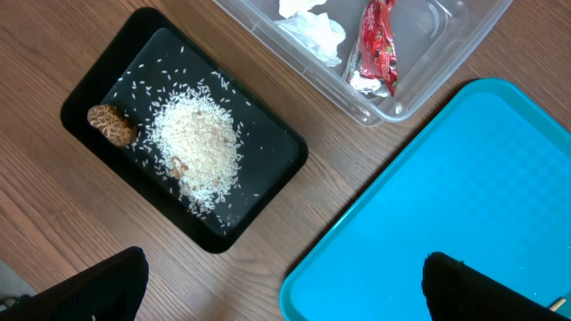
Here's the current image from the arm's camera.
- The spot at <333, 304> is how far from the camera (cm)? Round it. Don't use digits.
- Forty centimetres
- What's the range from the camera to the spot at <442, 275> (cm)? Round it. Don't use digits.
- Eight centimetres
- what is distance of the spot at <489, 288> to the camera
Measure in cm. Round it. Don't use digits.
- Seven centimetres
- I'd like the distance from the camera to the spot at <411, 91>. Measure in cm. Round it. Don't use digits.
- Thirty-seven centimetres
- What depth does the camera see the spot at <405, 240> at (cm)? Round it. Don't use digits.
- Thirty-eight centimetres
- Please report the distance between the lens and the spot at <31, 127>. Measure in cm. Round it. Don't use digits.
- Forty centimetres
